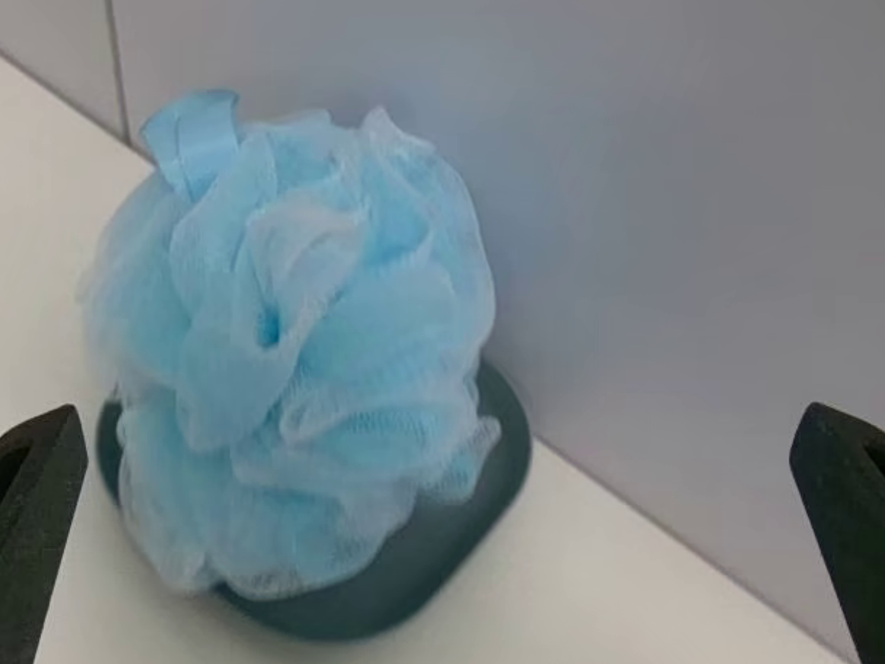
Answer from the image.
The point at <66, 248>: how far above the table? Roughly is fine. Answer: 0 in.
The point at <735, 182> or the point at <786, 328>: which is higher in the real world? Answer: The point at <735, 182>.
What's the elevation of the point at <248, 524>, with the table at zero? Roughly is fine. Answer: 3 in.
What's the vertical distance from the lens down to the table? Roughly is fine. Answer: 13 in.
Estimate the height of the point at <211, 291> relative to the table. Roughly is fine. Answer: 5 in.
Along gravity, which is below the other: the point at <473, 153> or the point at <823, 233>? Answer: The point at <473, 153>.
